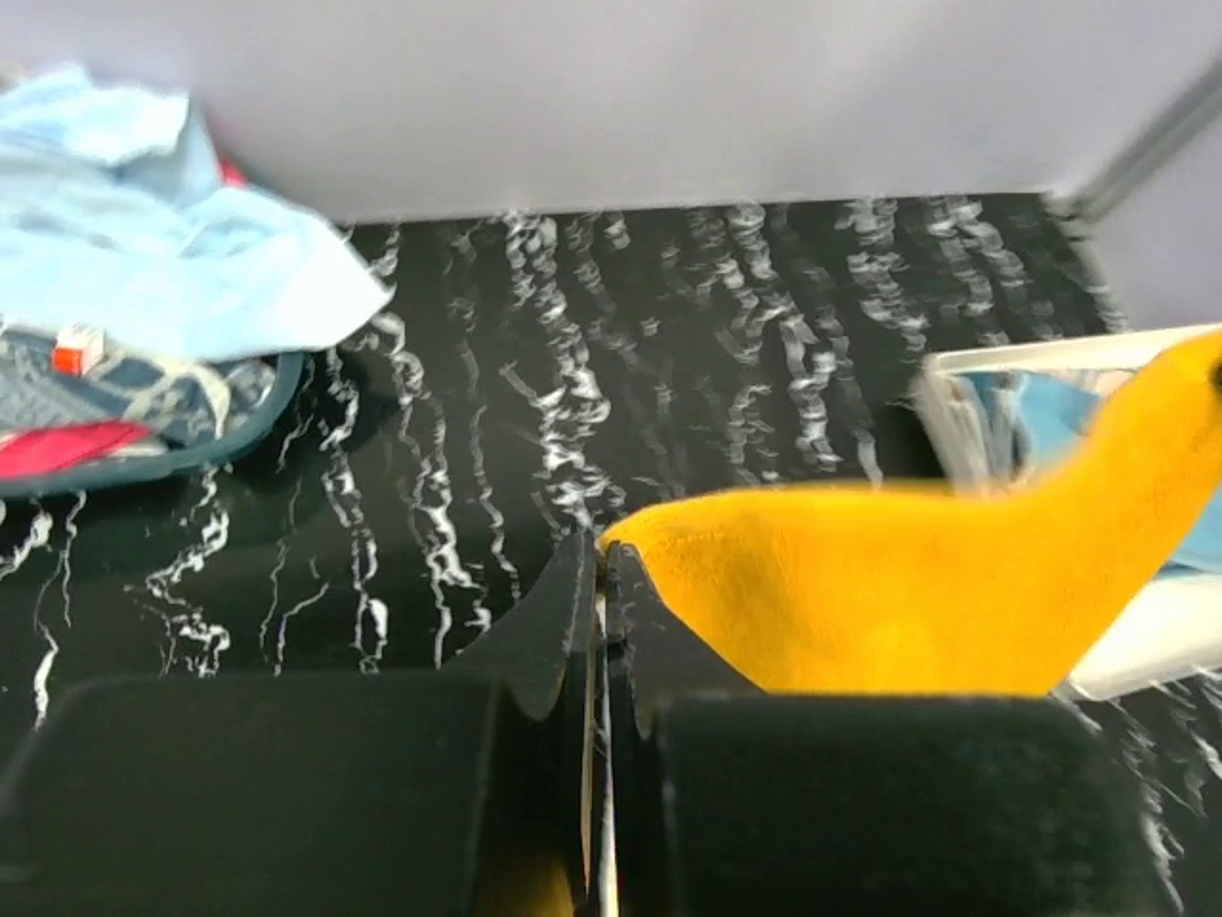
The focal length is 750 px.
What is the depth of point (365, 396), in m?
0.56
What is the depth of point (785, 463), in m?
0.61
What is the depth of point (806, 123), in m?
0.65
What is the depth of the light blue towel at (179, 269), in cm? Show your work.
Actual size ≈ 15.6 cm
Edge pixels: (162, 355), (207, 132)
Size in pixels = √((207 − 162)² + (355 − 132)²) = 227 px
Distance = focal length × actual size / size in pixels = 750 × 15.6 / 227 = 51.5 cm
